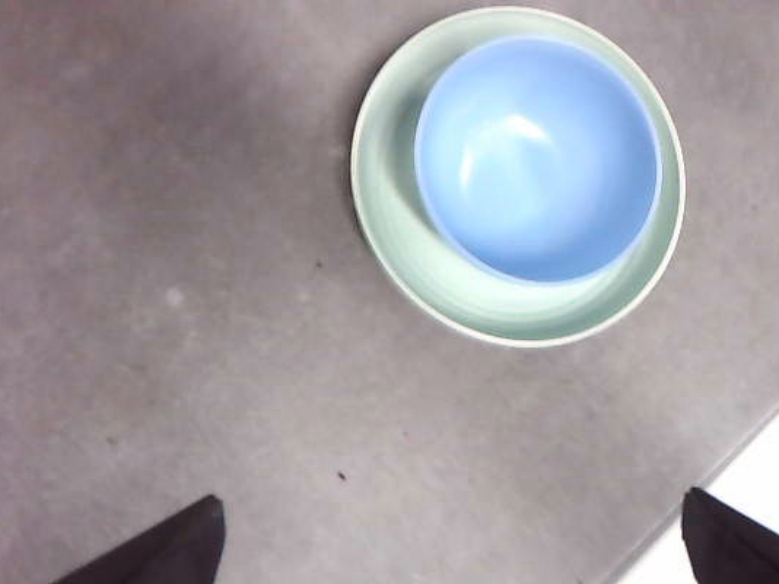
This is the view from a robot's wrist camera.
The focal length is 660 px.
tool tip to the plate @ (416, 256) ... 11.0 inches
the bowl @ (537, 154) left or right of hand ... right
Fingers up or down in cam image for the bowl @ (537, 154) ... up
remaining stroke from the fingertips to the bowl @ (537, 154) ... 12.6 inches
